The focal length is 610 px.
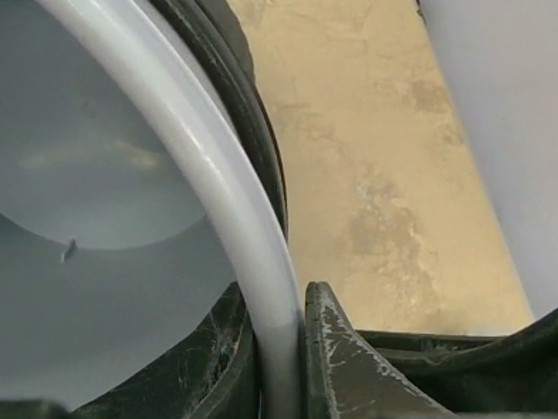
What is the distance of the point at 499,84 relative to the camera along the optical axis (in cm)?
67.1

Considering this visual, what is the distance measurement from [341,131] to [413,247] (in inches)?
5.34

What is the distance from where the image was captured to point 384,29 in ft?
2.27

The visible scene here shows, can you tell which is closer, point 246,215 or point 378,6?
point 246,215

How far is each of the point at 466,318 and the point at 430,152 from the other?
0.18 metres

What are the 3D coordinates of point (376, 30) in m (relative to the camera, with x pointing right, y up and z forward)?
(0.112, 0.204, 0.685)

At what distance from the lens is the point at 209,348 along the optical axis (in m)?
0.10

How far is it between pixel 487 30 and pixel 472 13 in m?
0.03

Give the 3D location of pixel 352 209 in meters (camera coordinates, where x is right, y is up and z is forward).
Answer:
(0.071, 0.000, 0.578)

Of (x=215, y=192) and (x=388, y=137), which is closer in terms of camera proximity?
(x=215, y=192)

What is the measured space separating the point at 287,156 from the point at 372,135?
105 millimetres

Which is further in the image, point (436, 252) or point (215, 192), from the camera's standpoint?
point (436, 252)

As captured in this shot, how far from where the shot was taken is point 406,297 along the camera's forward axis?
1.853ft

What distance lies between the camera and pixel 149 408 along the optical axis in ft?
0.24

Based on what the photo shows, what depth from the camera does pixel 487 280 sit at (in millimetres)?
611

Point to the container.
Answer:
(63, 159)

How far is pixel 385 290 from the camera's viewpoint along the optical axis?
558mm

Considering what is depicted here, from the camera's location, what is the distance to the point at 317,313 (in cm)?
11.6
